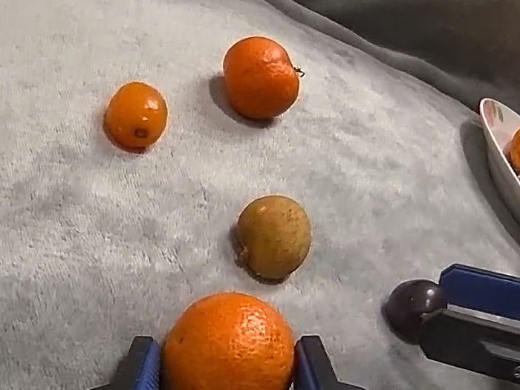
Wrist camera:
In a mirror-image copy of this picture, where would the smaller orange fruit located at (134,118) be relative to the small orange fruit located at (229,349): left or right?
Right
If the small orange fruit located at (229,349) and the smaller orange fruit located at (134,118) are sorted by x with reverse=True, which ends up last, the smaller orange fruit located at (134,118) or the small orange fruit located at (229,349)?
The smaller orange fruit
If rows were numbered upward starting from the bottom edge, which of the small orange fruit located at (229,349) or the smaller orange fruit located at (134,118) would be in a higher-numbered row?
The smaller orange fruit
